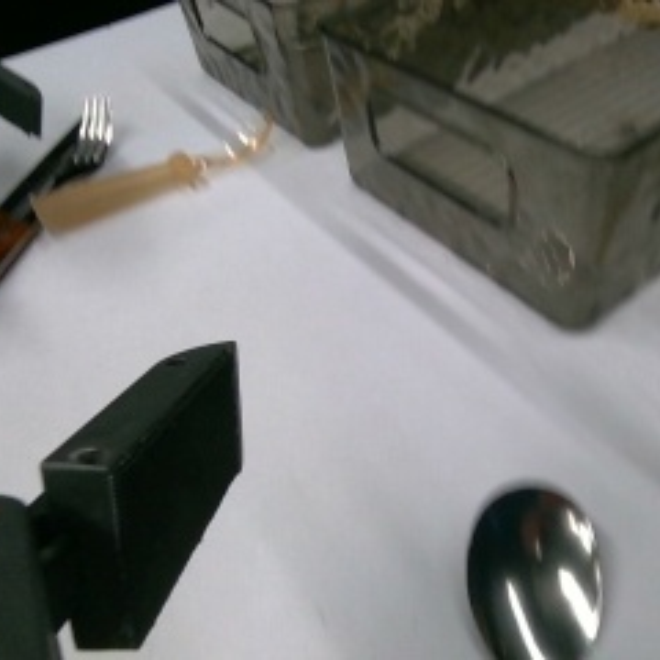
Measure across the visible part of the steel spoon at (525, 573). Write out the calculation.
Real span ~ 3.5 cm
Edges: (468, 573), (600, 573)
Apparent span = 600 - 468 = 132 px
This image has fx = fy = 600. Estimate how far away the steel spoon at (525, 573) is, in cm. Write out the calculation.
Depth = focal length * real span / apparent span = 600 * 3.5 / 132 = 15.9 cm
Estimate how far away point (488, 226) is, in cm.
22.6
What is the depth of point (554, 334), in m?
0.224
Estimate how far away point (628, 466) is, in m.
0.186
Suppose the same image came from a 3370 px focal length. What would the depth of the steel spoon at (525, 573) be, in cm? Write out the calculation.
Depth = focal length * real span / apparent span = 3370 * 3.5 / 132 = 89.4 cm
